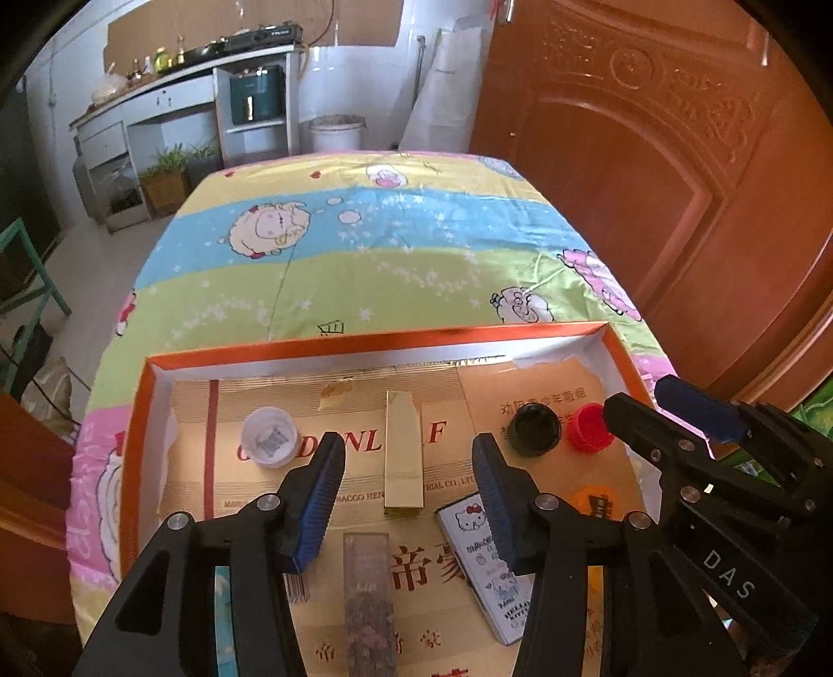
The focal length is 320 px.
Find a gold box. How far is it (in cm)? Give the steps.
Location: (402, 459)
Opposite edges: (385, 450), (423, 450)
Apparent size = 423 - 385 = 38 px
True size ~ 1.8 cm
Distance = focal length * true size / apparent size = 320 * 1.8 / 38 = 15.2 cm
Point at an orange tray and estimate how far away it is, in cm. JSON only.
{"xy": [365, 341], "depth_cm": 16.6}
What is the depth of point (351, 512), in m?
0.140
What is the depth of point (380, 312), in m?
0.220
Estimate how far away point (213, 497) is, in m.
0.132
